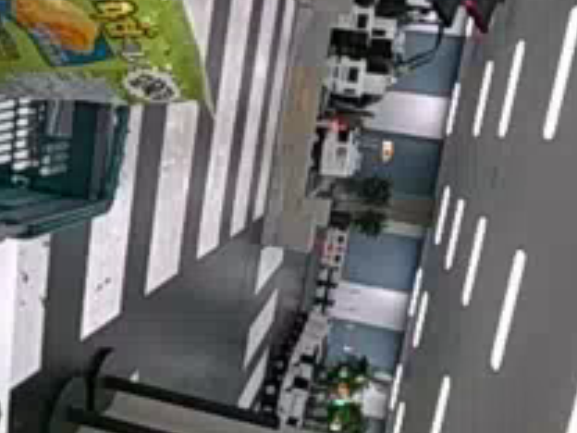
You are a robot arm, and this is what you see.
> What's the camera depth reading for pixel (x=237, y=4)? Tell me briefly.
About 4.05 meters.
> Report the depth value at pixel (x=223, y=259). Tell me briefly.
Roughly 5.02 meters from the viewpoint.
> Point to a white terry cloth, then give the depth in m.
This image doesn't seem to have a white terry cloth in it.
